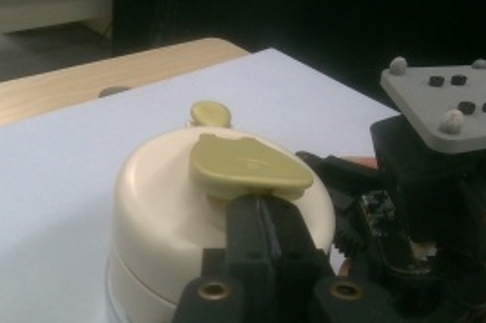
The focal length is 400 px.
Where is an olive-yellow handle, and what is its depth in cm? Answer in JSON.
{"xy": [247, 162], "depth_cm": 11.1}
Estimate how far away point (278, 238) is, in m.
0.085
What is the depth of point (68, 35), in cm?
201.5
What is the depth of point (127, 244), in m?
0.108
